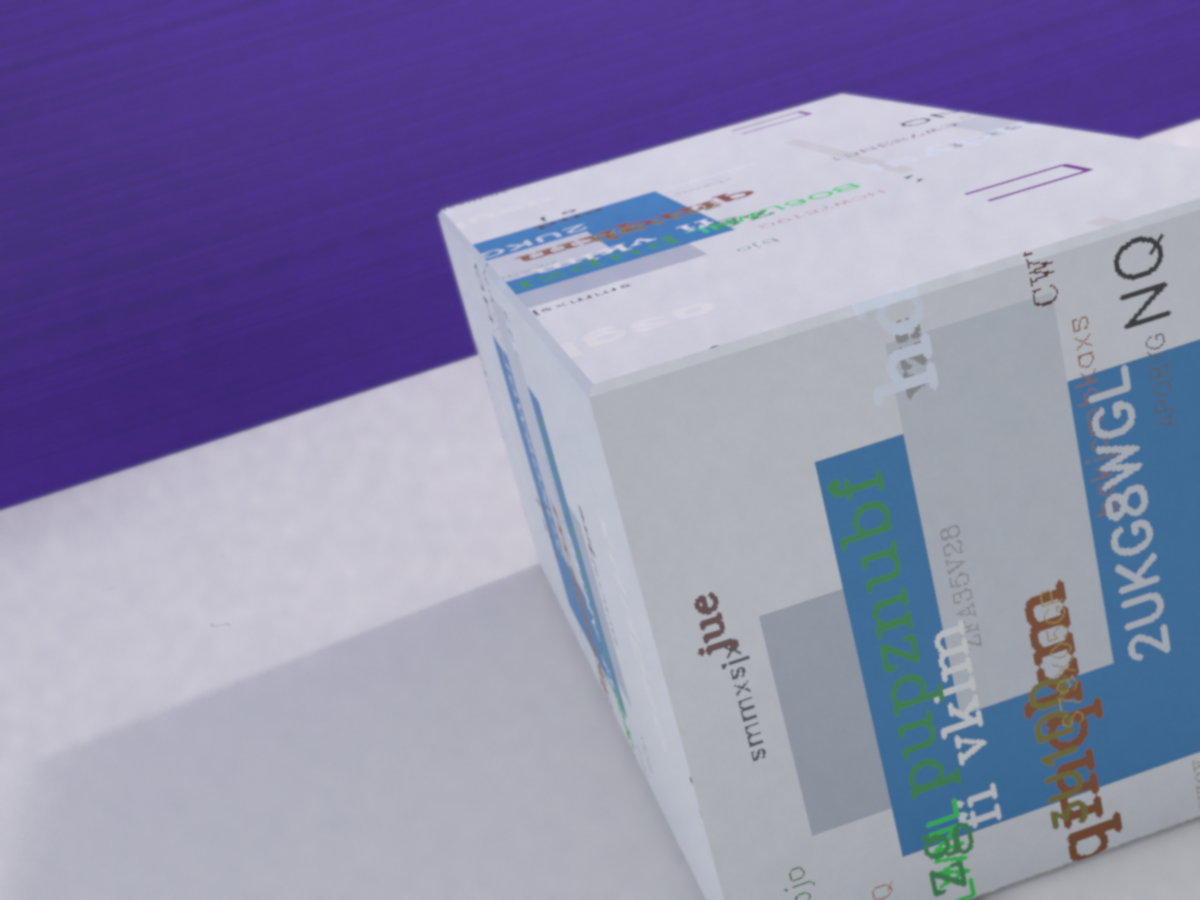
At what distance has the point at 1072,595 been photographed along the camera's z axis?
0.498 feet

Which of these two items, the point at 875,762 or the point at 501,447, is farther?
the point at 501,447

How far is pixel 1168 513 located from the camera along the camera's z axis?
0.497 feet

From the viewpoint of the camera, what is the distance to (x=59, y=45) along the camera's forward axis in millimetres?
503

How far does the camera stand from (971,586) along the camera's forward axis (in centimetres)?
14.9

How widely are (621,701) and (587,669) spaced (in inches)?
1.33

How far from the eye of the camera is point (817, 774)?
151 mm

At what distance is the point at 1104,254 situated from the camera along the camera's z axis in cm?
14.3

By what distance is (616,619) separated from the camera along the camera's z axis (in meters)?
0.172

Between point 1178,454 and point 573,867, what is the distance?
0.273 ft

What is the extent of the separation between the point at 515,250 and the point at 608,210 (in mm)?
17

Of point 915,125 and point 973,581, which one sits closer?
point 973,581

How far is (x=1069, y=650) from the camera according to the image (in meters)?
0.153

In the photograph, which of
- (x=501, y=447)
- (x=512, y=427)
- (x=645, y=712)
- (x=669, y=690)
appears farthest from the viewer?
(x=501, y=447)

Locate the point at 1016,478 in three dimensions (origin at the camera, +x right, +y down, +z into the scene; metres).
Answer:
(0.039, 0.003, 0.147)

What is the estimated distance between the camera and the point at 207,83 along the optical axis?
1.703 feet

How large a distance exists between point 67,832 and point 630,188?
12.3 cm

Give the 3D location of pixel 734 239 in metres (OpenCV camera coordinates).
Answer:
(0.015, -0.024, 0.177)

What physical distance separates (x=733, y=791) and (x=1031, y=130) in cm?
9.3

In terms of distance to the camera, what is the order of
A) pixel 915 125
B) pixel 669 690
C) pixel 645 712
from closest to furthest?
pixel 669 690
pixel 645 712
pixel 915 125

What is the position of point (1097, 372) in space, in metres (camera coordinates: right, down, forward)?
(0.046, -0.007, 0.146)

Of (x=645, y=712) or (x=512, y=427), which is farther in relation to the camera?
(x=512, y=427)

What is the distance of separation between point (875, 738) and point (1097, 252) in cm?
5.0
